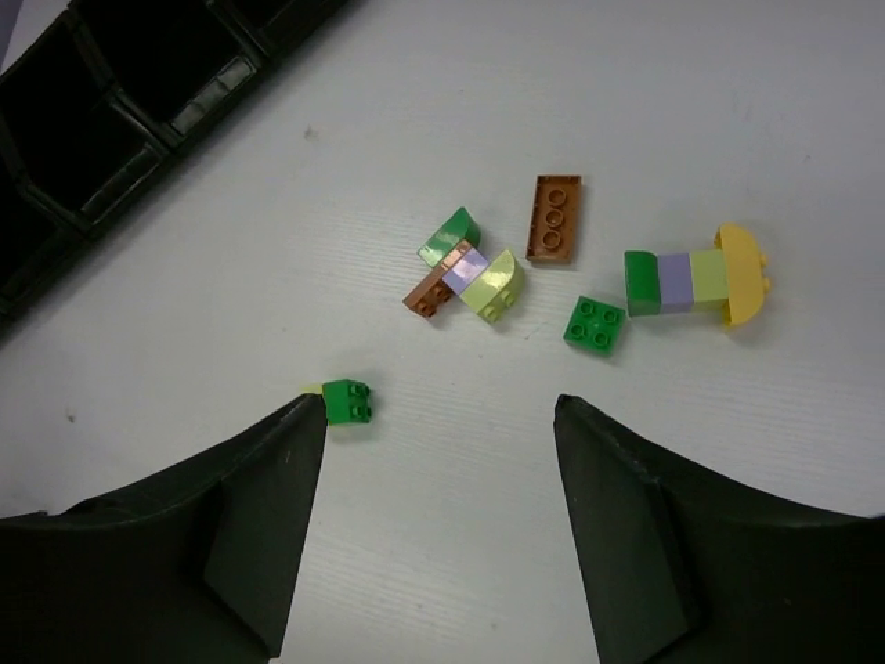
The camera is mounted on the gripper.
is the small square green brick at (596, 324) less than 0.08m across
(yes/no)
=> yes
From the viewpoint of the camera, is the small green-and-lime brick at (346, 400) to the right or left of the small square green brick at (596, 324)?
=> left
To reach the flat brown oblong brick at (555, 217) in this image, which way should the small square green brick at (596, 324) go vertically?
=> up
